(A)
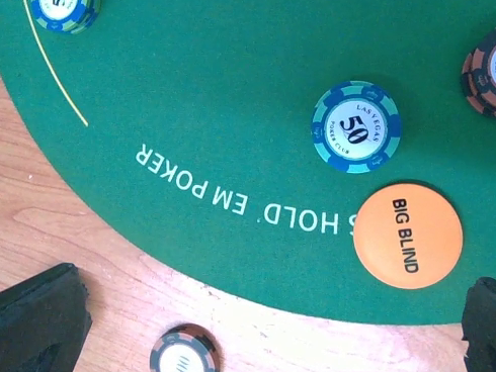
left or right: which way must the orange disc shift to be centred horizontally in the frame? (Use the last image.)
Left.
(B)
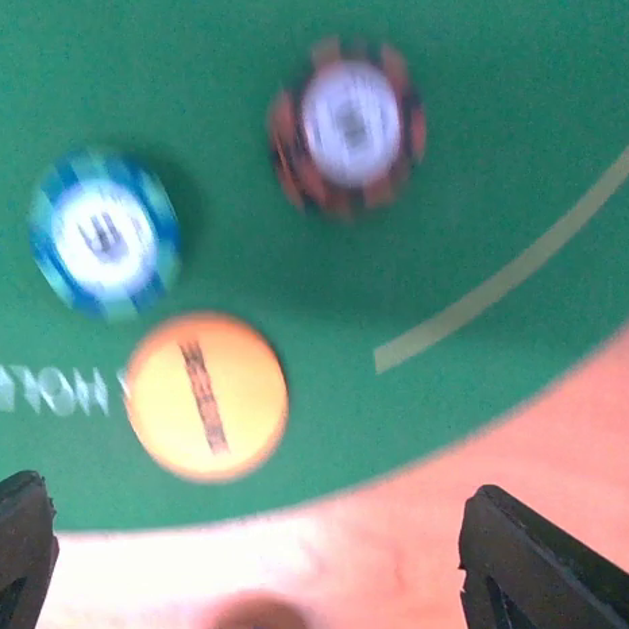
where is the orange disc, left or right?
Left.
